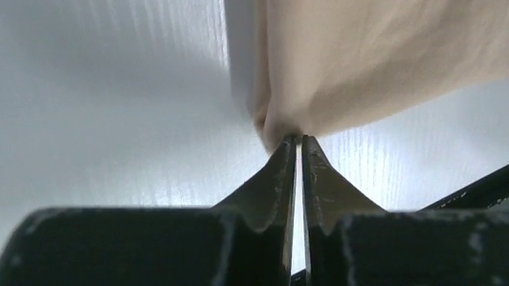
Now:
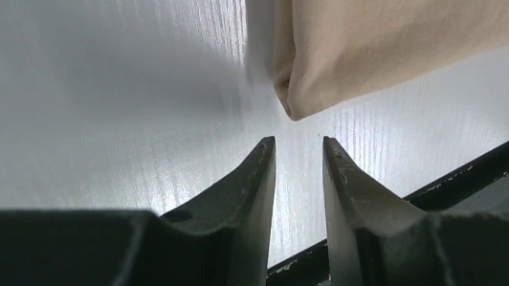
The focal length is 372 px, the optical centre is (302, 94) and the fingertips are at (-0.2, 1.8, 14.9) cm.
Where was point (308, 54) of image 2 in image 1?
[283, 95]
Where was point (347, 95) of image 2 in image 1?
[322, 130]
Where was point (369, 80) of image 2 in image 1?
[344, 117]
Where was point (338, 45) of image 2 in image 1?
[313, 85]
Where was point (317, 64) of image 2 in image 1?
[291, 104]
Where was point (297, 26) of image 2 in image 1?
[272, 70]
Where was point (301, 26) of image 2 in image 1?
[276, 70]
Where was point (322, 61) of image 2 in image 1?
[297, 101]
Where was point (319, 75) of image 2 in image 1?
[293, 113]
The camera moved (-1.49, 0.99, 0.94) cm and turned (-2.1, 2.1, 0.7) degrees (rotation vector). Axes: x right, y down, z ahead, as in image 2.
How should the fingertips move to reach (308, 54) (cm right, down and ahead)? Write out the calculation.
Match in image 1: (283, 95)
Lens distortion: small
With the camera's turn undone = (283, 95) rotated by (2.1, -2.1, -0.7) degrees = (269, 82)
Disparity in x = 269 − 308 = -39 px
Pixels from centre = 269 − 302 = -33 px
Depth = (focal length × move right − pixels from centre × move ahead) / disparity = (372 × (-1.49) − (-33) × 0.94) / (-39) = (-554.28 − (-31.02)) / (-39) = -523.26 / (-39) = 13.4 cm
Right of the camera = (x − centre x) × depth / focal length = (308 − 302) × 13.4 / 372 = 0.2 cm
Down from the camera = (y − centre y) × depth / focal length = (54 − 94) × 13.4 / 372 = -1.4 cm
Offset = (right, down, depth) − fingertips = (0.2, -1.4, 13.4) − (-0.2, 1.8, 14.9) = (0.4, -3.2, -1.5) cm
Between the fingers? no
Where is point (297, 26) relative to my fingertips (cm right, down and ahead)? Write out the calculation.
Match in image 1: (272, 70)
Lens distortion: small
With the camera's turn undone = (272, 70) rotated by (2.1, -2.1, -0.7) degrees = (258, 57)
Disparity in x = 258 − 297 = -39 px
Pixels from centre = 258 − 302 = -44 px
Depth = (focal length × move right − pixels from centre × move ahead) / disparity = (372 × (-1.49) − (-44) × 0.94) / (-39) = (-554.28 − (-41.36)) / (-39) = -512.92 / (-39) = 13.2 cm
Right of the camera = (x − centre x) × depth / focal length = (297 − 302) × 13.2 / 372 = -0.2 cm
Down from the camera = (y − centre y) × depth / focal length = (26 − 94) × 13.2 / 372 = -2.4 cm
Offset = (right, down, depth) − fingertips = (-0.2, -2.4, 13.2) − (-0.2, 1.8, 14.9) = (0.0, -4.2, -1.7) cm
Between the fingers? no
